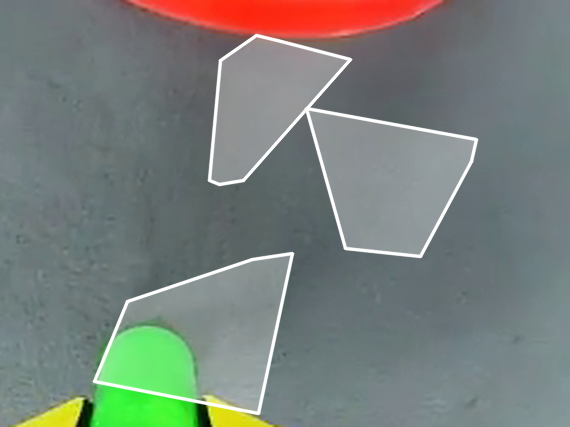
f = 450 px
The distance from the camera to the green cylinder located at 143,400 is 3.3 inches.
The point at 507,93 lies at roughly 5.3 inches from the camera.
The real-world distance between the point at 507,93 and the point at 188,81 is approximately 4.2 inches.
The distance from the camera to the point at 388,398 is 5.3 inches.
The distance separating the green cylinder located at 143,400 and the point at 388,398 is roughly 3.3 inches.
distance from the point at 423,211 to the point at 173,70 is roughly 3.3 inches
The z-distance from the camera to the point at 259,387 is 5.1 inches.
